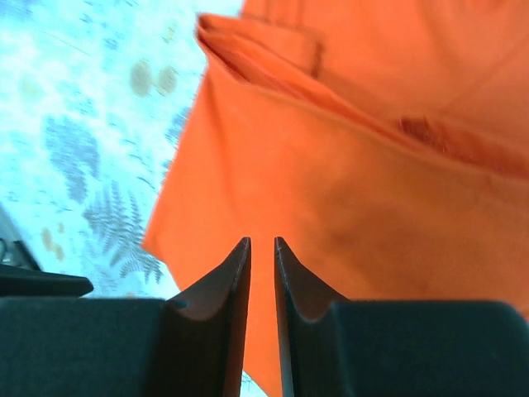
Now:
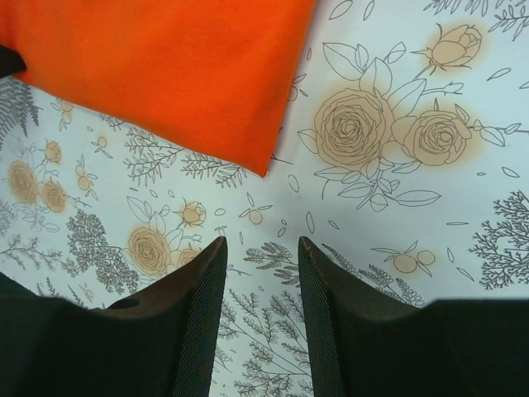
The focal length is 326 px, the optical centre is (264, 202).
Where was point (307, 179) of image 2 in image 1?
out of view
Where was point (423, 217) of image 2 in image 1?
out of view
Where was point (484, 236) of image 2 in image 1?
out of view
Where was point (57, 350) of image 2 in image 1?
on the gripper
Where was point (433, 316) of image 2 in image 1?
on the gripper
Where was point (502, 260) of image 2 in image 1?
out of view
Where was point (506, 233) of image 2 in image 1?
out of view
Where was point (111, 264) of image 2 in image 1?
out of view
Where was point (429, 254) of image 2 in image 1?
out of view
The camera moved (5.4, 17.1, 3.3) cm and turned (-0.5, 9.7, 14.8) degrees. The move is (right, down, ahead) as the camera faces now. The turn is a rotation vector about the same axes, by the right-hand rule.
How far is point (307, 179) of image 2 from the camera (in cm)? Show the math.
Match in image 1: out of view, so can't triangulate
Estimated depth ≈ 18.4 cm
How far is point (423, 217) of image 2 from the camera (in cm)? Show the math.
Match in image 1: out of view, so can't triangulate
Estimated depth ≈ 16.4 cm
